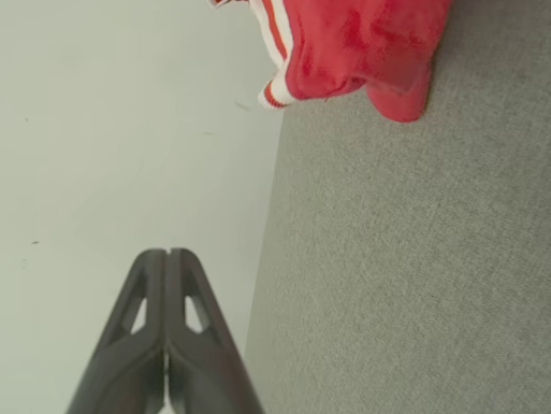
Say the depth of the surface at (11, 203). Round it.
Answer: about 52 cm
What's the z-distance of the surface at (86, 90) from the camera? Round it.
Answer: about 51 cm
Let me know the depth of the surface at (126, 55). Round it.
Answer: about 51 cm
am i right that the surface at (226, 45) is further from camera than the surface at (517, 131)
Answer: yes
